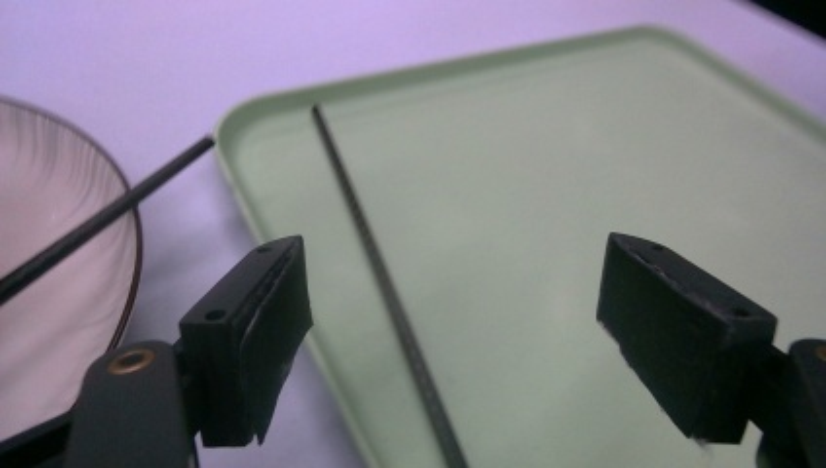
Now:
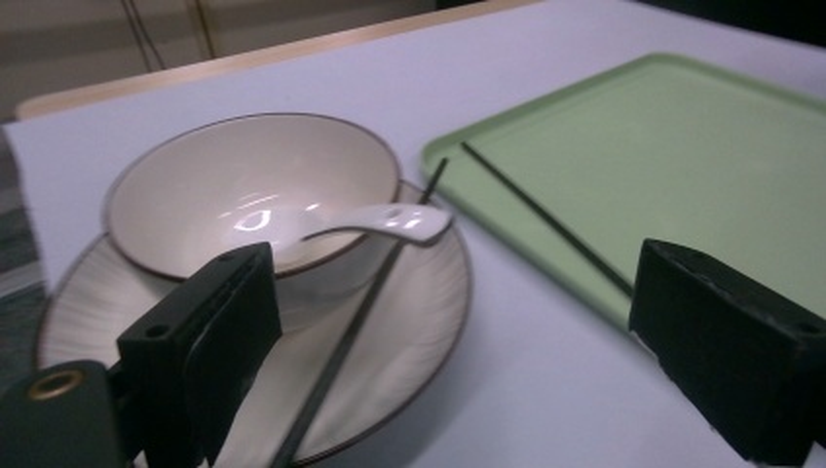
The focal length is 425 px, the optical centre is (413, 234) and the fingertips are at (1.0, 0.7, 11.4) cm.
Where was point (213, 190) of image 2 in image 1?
out of view
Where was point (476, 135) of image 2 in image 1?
[339, 99]
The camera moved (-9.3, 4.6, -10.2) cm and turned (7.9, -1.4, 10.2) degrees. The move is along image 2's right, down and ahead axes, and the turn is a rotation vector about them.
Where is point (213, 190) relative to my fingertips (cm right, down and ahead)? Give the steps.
In image 1: out of view, so can't triangulate
Depth ≈ 20.9 cm
Right of the camera = (x − centre x) × depth ÷ focal length = (213 − 413) × 20.9 ÷ 425 = -9.8 cm
Down from the camera = (y − centre y) × depth ÷ focal length = (190 − 234) × 20.9 ÷ 425 = -2.2 cm
From the fingertips = (right, down, depth) − fingertips = (-9.8, -2.2, 20.9) − (1.0, 0.7, 11.4) = (-10.8, -2.9, 9.5) cm
Between the fingers? no
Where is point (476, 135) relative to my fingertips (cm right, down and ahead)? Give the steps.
In image 1: (339, 99)
Lens distortion: small
Corrected for the turn = (339, 99) rotated by (-7.9, 1.4, -10.2) degrees = (335, 175)
Disparity in x = 335 − 476 = -141 px
Pixels from centre = 335 − 413 = -78 px
Depth = (focal length × move right − pixels from centre × move ahead) ÷ disparity = (425 × (-9.3) − (-78) × (-10.2)) ÷ (-141) = (-3952.5 − 795.6) ÷ (-141) = -4748.1 ÷ (-141) = 33.7 cm
Right of the camera = (x − centre x) × depth ÷ focal length = (476 − 413) × 33.7 ÷ 425 = 5.0 cm
Down from the camera = (y − centre y) × depth ÷ focal length = (135 − 234) × 33.7 ÷ 425 = -7.9 cm
From the fingertips = (right, down, depth) − fingertips = (5.0, -7.9, 33.7) − (1.0, 0.7, 11.4) = (4.0, -8.6, 22.3) cm
Between the fingers? no
